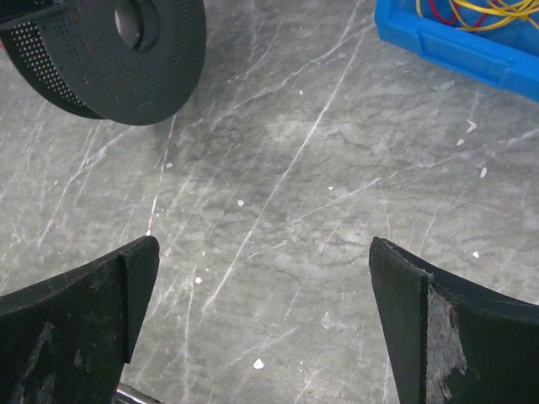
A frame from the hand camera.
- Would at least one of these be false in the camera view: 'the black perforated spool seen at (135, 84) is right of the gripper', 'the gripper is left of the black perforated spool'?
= yes
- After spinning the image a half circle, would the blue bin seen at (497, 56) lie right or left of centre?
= left
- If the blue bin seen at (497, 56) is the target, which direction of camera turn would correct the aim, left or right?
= right
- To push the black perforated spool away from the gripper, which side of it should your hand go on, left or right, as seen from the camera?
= right
